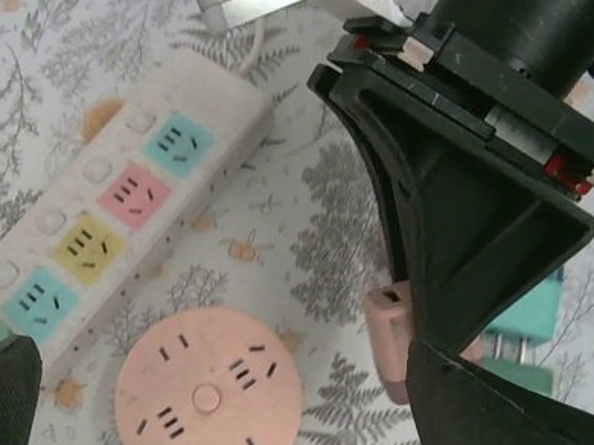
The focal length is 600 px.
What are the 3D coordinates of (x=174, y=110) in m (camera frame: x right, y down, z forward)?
(-0.077, -0.070, 0.373)

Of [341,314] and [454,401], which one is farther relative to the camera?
[341,314]

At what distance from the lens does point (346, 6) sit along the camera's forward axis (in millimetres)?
207

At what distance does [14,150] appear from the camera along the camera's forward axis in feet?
1.30

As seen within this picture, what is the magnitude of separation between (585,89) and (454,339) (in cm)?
24.8

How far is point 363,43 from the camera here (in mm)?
220

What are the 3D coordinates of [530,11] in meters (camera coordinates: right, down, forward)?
(0.072, -0.066, 0.204)

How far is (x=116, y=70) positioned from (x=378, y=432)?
0.978ft

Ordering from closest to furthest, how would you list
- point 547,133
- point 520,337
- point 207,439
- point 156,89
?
1. point 547,133
2. point 207,439
3. point 520,337
4. point 156,89

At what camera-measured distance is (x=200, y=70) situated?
38.5 cm

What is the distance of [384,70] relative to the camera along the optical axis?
0.19 meters

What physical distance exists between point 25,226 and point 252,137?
0.15 m

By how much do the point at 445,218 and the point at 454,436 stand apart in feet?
0.39

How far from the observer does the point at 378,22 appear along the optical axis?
0.20 m

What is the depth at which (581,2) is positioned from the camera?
0.20 metres

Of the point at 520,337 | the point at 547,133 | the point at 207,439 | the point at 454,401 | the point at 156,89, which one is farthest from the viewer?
the point at 156,89

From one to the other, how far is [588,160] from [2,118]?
365 millimetres

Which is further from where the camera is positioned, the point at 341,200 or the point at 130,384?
the point at 341,200

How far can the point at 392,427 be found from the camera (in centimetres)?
33.1

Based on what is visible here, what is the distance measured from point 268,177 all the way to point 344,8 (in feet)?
0.62

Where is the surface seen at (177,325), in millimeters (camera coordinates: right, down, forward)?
(-66, 57, 321)

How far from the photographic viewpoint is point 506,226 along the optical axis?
22.6 cm
